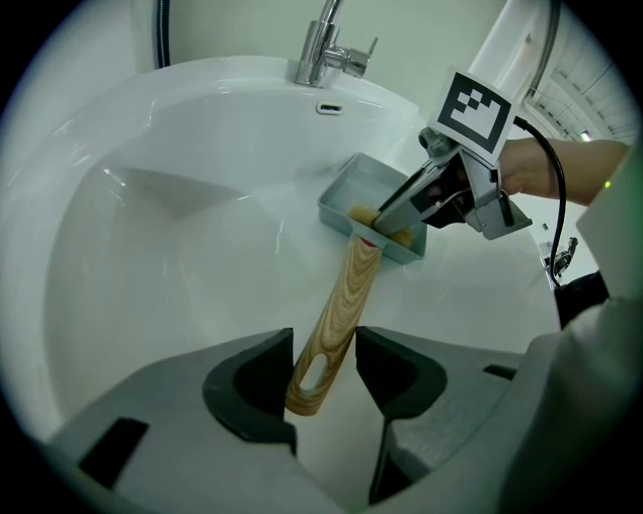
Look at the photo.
Along the viewing direction, how far away is the spot at x=210, y=261 (cm)? Leave out the unit. Answer: 15.3
Distance between the spot at x=214, y=133 and the spot at x=210, y=261 please
Answer in cm. Leave out the unit. Answer: 14.7
Camera distance of the spot at x=214, y=133 (cm)? Leave out the unit. Answer: 12.0
